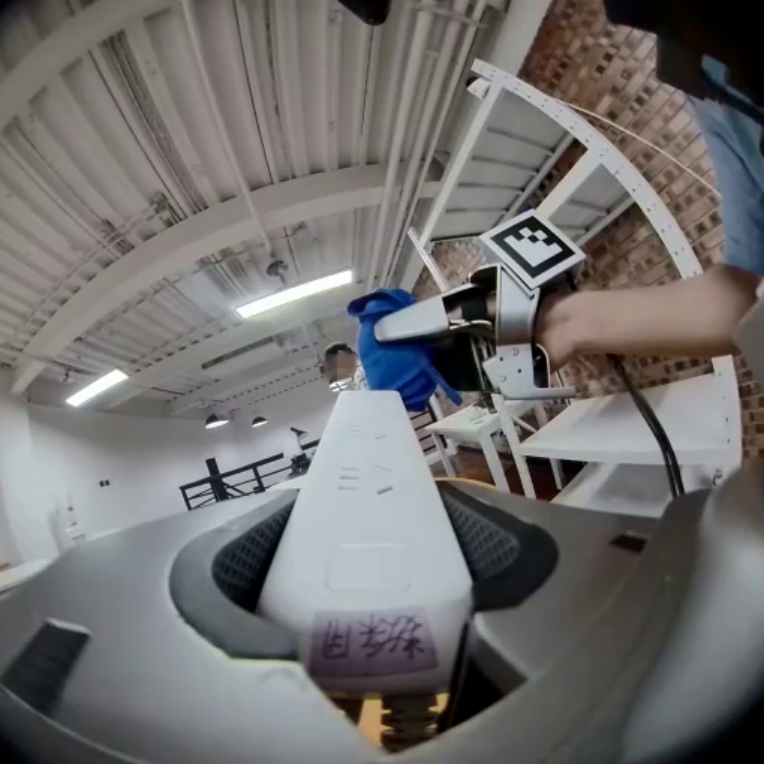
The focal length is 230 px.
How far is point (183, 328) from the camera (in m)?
2.498
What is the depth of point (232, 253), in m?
1.862
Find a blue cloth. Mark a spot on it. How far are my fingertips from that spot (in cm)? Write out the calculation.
Where the fingertips would meet: at (372, 483), depth ≈ 11.0 cm
Blue cloth: at (402, 369), depth ≈ 19.9 cm
Forward = object depth - fingertip depth = 19.9 - 11.0 = 8.9 cm
Right of the fingertips ≈ 3.2 cm
Down from the fingertips ≈ -6.3 cm
Distance = sqrt(forward^2 + right^2 + down^2) = sqrt(8.9^2 + 3.2^2 + (-6.3)^2) = 11.4 cm
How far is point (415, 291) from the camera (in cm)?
291.1
